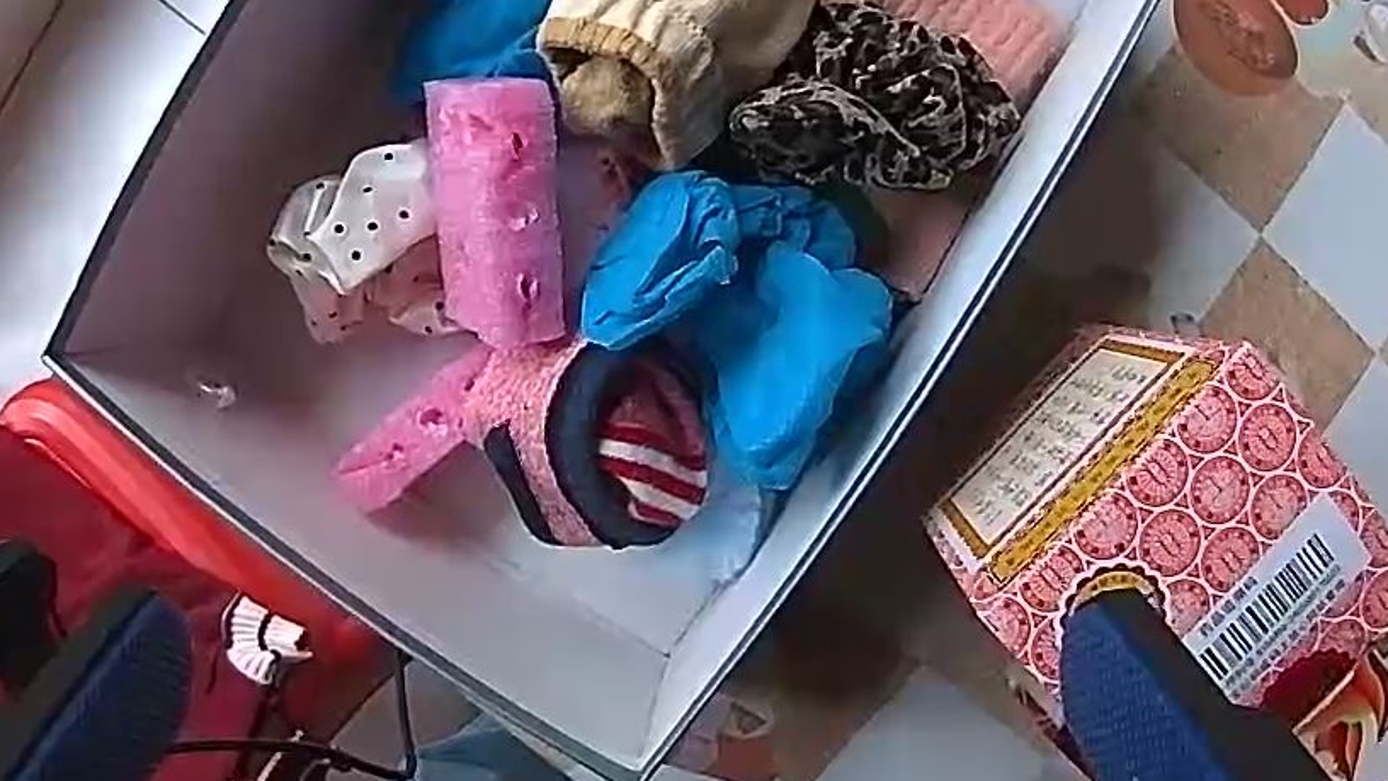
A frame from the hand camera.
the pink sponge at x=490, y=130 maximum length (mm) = 69
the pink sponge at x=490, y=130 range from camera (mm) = 261
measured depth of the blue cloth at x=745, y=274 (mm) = 266
